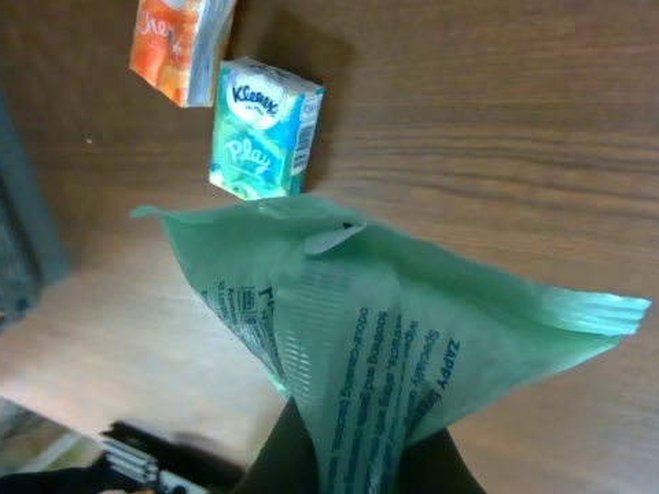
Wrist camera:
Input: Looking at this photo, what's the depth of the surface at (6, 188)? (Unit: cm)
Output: About 40.1 centimeters
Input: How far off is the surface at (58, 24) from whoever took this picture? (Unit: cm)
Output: About 32.6 centimeters
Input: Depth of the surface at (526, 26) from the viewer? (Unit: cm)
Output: About 18.7 centimeters
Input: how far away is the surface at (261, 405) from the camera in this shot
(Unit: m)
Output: About 0.398 meters
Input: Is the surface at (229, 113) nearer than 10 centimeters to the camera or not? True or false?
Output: False
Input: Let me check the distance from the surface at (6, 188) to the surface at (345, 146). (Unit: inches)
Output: About 12.9 inches
